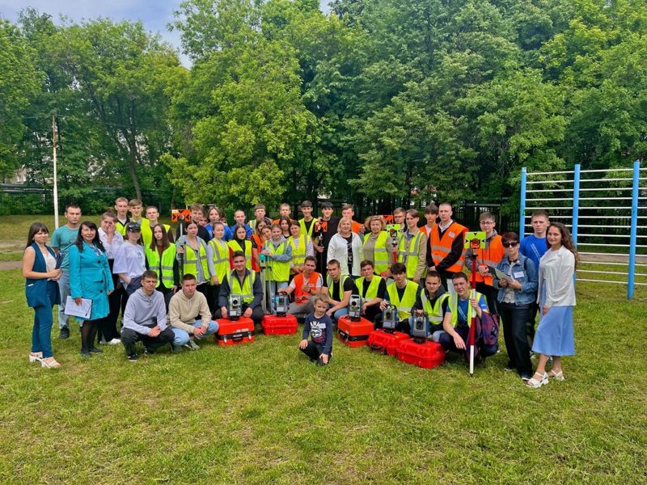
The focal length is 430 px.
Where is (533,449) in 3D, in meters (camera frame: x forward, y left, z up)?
(3.64, -1.79, -1.76)

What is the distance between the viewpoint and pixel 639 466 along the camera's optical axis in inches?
134

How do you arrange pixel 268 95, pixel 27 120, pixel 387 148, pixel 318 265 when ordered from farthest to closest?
pixel 27 120
pixel 268 95
pixel 387 148
pixel 318 265

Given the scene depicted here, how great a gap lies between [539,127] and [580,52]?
6595 mm

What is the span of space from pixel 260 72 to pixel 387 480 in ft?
61.6

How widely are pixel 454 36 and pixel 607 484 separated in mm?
16917

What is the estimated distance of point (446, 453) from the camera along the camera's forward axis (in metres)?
3.59

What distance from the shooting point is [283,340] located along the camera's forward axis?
21.7ft

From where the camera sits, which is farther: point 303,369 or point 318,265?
point 318,265

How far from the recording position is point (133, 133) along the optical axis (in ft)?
111

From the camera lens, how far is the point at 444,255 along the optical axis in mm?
6273

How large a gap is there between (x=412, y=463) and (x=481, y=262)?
3125mm

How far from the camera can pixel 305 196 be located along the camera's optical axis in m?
22.4

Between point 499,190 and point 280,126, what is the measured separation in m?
9.15

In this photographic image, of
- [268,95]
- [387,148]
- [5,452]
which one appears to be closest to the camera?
[5,452]

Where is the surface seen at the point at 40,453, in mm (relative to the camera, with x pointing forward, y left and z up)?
(3635, 2417, -1803)

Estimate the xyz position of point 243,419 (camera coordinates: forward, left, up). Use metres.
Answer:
(4.19, 0.78, -1.74)

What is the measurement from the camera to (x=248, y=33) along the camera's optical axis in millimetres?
21625

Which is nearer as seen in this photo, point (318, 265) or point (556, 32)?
point (318, 265)

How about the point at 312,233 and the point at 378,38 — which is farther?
the point at 378,38

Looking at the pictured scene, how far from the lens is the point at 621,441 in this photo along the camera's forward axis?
3715 mm

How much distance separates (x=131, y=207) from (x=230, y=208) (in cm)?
1481

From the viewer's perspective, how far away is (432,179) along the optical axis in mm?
15836
